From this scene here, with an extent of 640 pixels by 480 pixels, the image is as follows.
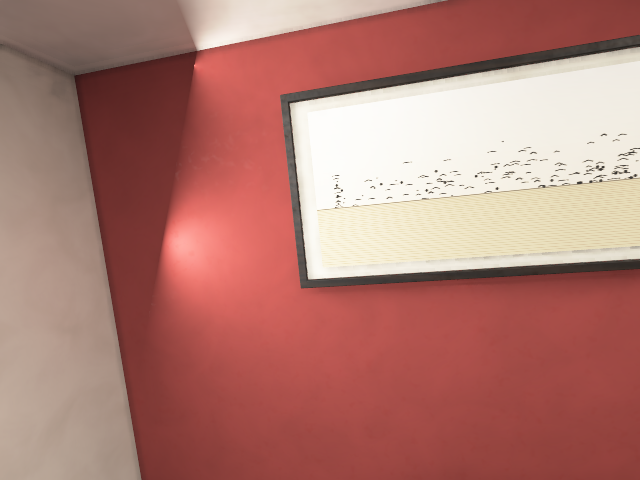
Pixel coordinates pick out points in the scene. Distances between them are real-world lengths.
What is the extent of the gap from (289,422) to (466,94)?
2.198m

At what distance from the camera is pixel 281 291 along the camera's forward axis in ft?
6.501

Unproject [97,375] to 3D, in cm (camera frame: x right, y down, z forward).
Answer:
(-143.4, 87.3, 203.5)

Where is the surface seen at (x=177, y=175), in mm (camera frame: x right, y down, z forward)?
(-907, -410, 2009)

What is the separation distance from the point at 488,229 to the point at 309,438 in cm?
170.1

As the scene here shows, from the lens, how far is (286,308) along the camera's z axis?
6.525ft

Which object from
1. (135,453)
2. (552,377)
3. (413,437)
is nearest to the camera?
(552,377)

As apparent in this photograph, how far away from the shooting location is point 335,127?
67.14 inches

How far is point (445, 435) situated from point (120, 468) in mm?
2163

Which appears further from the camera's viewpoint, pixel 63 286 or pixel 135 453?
pixel 135 453

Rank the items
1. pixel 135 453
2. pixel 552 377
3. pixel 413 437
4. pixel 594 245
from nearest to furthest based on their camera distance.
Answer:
pixel 594 245 → pixel 552 377 → pixel 413 437 → pixel 135 453

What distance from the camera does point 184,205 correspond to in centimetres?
202.4

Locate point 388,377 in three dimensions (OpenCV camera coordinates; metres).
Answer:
(0.419, 0.841, 1.931)

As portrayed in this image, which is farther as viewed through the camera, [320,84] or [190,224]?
[190,224]

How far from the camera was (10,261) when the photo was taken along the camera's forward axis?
160.5cm

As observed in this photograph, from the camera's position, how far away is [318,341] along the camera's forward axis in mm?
1978

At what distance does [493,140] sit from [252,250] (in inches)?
57.82

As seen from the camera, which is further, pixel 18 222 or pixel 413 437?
pixel 413 437

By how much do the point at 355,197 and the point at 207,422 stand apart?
1832 mm

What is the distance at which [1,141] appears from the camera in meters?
1.609

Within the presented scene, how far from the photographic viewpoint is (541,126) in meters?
1.546

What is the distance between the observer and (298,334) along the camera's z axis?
1.995 metres

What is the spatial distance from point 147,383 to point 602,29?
338.0cm
